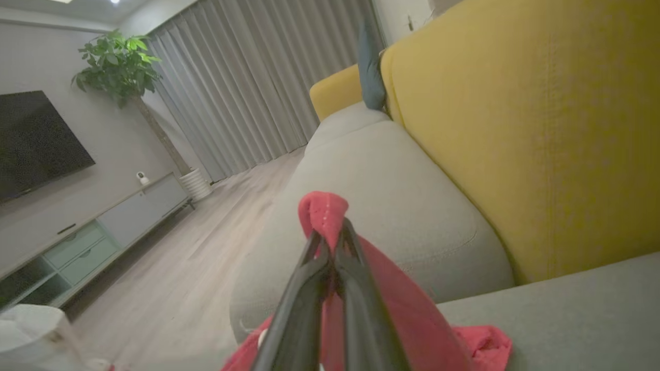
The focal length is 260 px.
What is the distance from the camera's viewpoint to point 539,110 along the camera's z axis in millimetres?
290

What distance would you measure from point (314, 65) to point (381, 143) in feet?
8.912

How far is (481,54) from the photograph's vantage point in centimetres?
36.8

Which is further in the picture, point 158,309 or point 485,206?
point 158,309

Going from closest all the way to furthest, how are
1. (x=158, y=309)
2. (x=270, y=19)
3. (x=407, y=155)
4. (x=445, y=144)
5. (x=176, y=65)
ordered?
1. (x=445, y=144)
2. (x=407, y=155)
3. (x=158, y=309)
4. (x=270, y=19)
5. (x=176, y=65)

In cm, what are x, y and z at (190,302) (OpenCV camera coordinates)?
(-69.9, 58.5, 122.0)

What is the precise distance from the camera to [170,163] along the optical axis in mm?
3258

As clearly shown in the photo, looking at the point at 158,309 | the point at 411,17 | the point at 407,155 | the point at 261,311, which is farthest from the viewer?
the point at 411,17

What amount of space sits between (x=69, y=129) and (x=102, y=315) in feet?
5.814

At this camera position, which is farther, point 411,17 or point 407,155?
point 411,17

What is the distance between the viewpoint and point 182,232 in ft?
7.732

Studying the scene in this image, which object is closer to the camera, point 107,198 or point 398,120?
point 398,120

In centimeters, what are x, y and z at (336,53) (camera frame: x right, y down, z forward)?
(7.8, -163.4, 327.6)

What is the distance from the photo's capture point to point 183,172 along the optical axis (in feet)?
10.609

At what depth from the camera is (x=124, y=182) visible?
2623 mm

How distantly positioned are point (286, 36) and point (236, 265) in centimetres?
293.3

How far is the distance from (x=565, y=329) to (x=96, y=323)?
7.032 feet

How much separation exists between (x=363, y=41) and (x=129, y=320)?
80.40 inches

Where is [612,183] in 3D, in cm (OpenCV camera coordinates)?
(32.4, -0.4, 27.8)

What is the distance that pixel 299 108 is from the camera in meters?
3.560

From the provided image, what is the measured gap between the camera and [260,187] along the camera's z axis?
2691 millimetres

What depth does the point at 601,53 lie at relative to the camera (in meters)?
0.242

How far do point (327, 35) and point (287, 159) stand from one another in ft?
5.150
